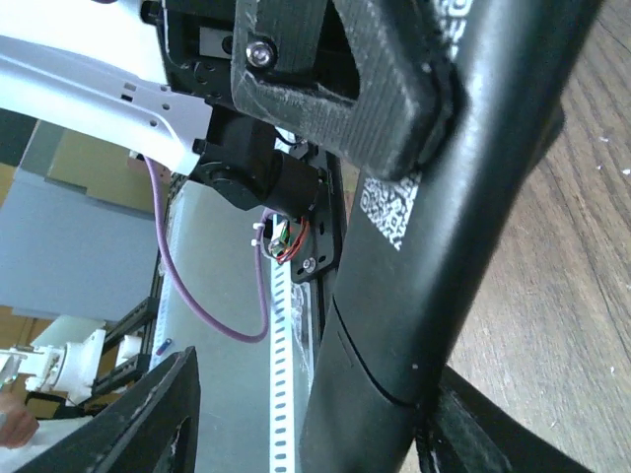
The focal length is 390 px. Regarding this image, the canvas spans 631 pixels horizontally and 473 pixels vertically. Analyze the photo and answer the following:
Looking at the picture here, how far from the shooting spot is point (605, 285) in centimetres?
20.8

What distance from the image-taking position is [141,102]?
1.021 feet

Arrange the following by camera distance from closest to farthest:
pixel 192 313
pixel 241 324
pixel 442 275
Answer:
pixel 442 275
pixel 241 324
pixel 192 313

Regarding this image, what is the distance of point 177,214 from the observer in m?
0.85

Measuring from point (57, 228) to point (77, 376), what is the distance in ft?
7.74

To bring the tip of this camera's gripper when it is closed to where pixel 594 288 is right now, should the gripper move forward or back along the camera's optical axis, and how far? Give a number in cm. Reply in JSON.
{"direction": "forward", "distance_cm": 11.7}

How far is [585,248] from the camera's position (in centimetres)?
22.1

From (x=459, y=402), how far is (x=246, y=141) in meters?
0.32

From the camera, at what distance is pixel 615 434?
18.7cm

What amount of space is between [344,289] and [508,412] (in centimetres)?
19.8

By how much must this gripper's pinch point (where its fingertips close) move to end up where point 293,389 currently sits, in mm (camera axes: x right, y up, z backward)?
(-21, -115, -280)

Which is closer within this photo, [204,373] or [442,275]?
[442,275]

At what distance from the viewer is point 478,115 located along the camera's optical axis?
50 mm

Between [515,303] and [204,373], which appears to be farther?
[515,303]

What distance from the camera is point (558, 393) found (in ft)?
0.69

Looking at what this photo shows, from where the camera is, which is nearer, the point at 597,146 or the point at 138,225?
the point at 597,146

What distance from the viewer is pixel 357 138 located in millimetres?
64

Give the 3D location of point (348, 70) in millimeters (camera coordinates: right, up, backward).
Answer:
(10, 46, -106)

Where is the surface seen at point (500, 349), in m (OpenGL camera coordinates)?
(0.118, -0.071, -0.240)

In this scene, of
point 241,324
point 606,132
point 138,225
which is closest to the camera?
point 606,132

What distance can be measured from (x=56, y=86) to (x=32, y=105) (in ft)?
0.09

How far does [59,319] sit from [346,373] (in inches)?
116.54

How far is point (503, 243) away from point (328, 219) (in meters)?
0.19

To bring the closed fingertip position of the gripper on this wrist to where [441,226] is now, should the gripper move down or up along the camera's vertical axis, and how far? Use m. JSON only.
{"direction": "up", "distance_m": 0.036}

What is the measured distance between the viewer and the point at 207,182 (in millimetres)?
360

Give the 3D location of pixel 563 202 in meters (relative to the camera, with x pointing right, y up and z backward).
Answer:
(0.156, 0.021, -0.238)

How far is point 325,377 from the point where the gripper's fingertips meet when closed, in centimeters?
0.5
